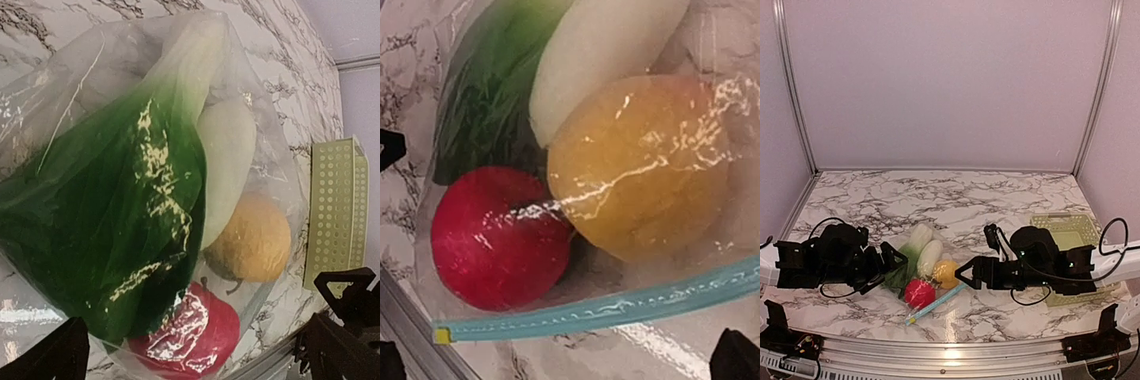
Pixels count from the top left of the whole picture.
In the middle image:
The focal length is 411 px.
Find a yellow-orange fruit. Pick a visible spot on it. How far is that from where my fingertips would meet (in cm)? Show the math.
Where the fingertips would meet: pixel (558, 361), depth ~ 9.4 cm
Yellow-orange fruit: pixel (640, 166), depth ~ 14.2 cm
Forward = object depth - fingertip depth = 14.2 - 9.4 = 4.8 cm
Right of the fingertips ~ 2.9 cm
Down from the fingertips ~ -4.8 cm
Distance = sqrt(forward**2 + right**2 + down**2) = sqrt(4.8**2 + 2.9**2 + (-4.8)**2) = 7.4 cm
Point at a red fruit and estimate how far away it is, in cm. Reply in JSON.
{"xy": [497, 237], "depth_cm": 18.7}
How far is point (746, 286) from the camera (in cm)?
12.6
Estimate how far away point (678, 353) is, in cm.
17.9
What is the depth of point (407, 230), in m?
0.37
